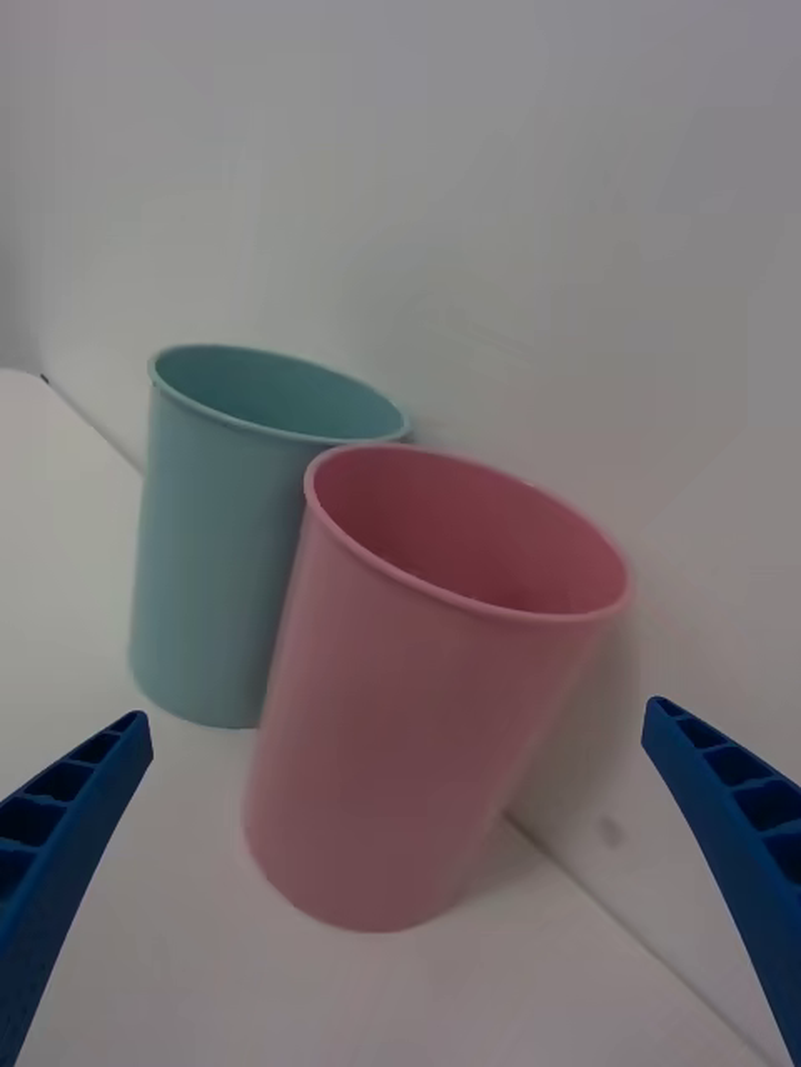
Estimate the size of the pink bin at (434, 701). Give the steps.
Physical span: about 26.5 cm
Opposite edges: (393, 931), (479, 466)
Apparent span = sqrt((479 - 393)^2 + (931 - 466)^2) = 473 px
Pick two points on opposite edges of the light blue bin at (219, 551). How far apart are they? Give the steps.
Physical span: about 25.6 cm
Opposite edges: (133, 677), (299, 359)
Apparent span = sqrt((299 - 133)^2 + (677 - 359)^2) = 359 px
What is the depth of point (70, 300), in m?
0.77
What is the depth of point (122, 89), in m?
0.62
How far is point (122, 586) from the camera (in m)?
0.55
